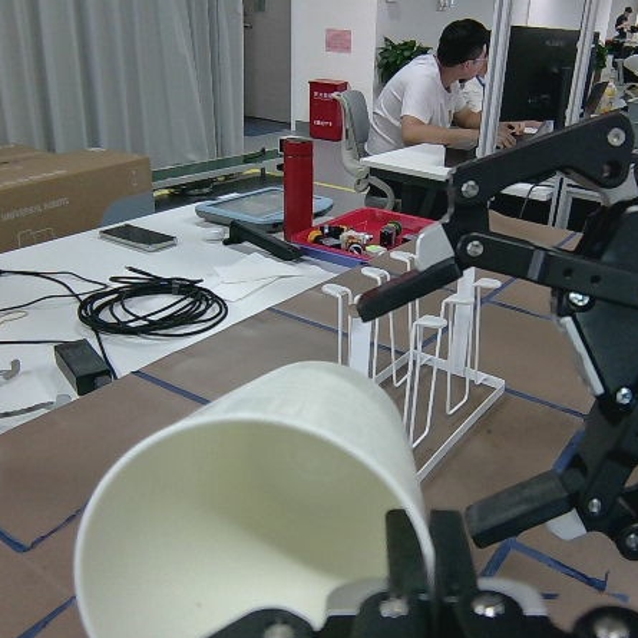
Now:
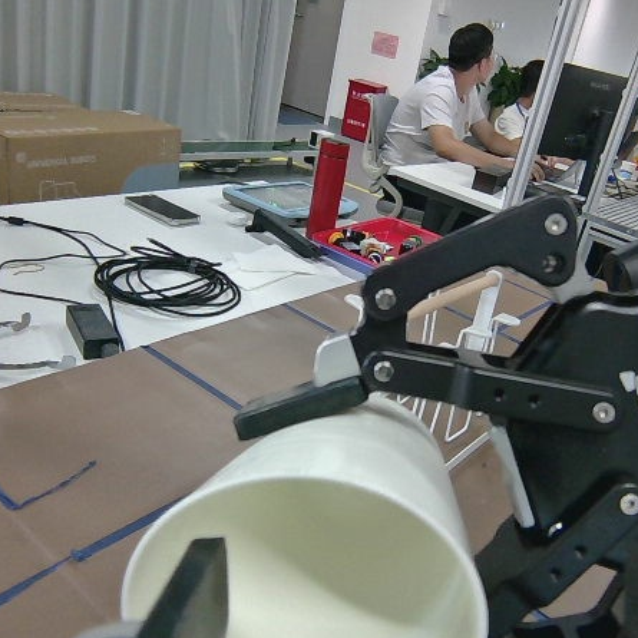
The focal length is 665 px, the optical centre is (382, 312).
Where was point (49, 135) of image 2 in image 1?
[19, 185]
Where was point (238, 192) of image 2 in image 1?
[211, 208]
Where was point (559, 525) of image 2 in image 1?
moved
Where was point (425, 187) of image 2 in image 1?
[399, 173]
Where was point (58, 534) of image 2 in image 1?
[70, 568]
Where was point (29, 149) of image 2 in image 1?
[1, 202]
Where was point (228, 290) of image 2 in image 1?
[214, 304]
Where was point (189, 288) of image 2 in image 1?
[175, 309]
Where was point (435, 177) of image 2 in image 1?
[407, 161]
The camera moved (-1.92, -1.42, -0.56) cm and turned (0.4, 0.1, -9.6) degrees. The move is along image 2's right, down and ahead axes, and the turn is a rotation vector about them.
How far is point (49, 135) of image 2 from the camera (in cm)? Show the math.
Match in image 1: (19, 185)
Lens distortion: small
With the camera's turn undone = (19, 185) rotated by (-0.4, -0.1, 9.6) degrees = (44, 131)
Disparity in x = 44 - 49 = -5 px, too small to triangulate
Depth ~ 271.0 cm
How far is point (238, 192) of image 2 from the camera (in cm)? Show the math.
Match in image 1: (211, 208)
Lens distortion: small
With the camera's turn undone = (211, 208) rotated by (-0.4, -0.1, 9.6) degrees = (229, 186)
Disparity in x = 229 - 238 = -9 px, too small to triangulate
Depth ~ 157.0 cm
